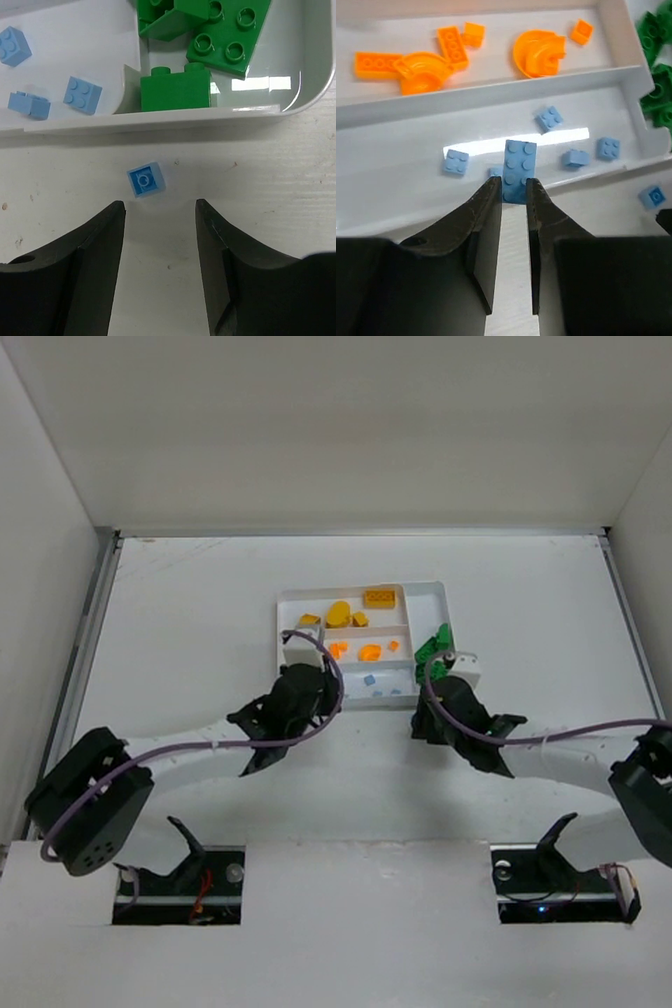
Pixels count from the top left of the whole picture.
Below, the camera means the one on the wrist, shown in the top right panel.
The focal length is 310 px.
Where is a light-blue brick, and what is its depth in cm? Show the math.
Location: (518, 162)
Edge pixels: (515, 204), (521, 141)
Size in pixels = sqrt((521 - 515)^2 + (204 - 141)^2) = 63 px
Actual size ≈ 3.1 cm
Distance = focal length * actual size / size in pixels = 310 * 3.1 / 63 = 15.3 cm
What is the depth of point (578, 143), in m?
0.265
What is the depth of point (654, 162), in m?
0.236
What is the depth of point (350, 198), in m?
0.204
